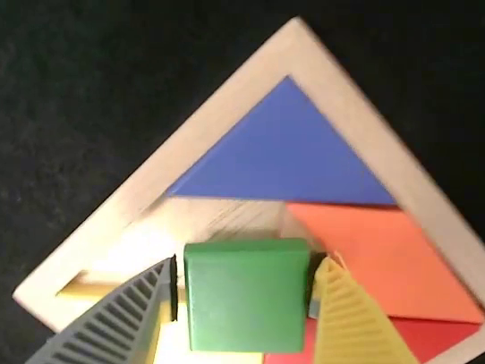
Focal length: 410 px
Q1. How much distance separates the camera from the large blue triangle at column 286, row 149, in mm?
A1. 112 millimeters

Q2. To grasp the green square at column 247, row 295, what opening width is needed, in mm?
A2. 34 millimeters

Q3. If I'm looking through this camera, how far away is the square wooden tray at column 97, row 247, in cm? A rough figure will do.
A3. 13 centimeters

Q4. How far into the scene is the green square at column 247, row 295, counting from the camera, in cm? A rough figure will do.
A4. 12 centimeters

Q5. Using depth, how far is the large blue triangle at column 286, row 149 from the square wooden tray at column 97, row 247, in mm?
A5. 64 millimeters

